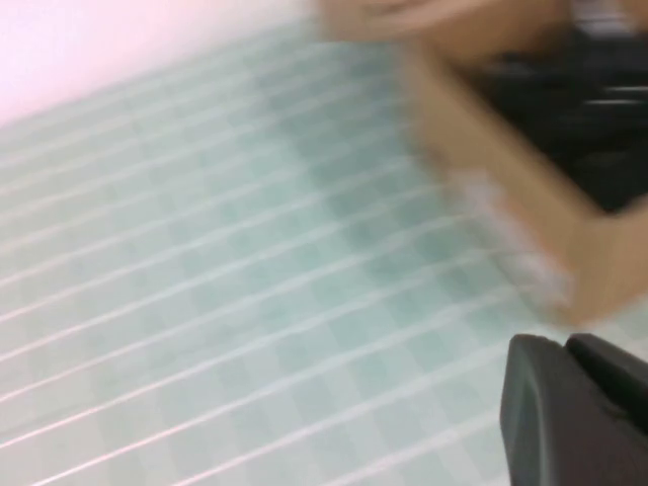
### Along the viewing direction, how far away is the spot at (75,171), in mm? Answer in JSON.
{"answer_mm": 603}

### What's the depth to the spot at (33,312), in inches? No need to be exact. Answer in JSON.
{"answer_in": 20}

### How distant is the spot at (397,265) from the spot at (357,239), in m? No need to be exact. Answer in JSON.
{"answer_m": 0.04}

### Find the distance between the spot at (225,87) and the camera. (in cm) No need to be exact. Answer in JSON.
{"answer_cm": 64}

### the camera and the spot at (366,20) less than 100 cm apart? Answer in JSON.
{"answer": true}

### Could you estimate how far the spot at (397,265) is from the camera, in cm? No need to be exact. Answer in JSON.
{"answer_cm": 48}

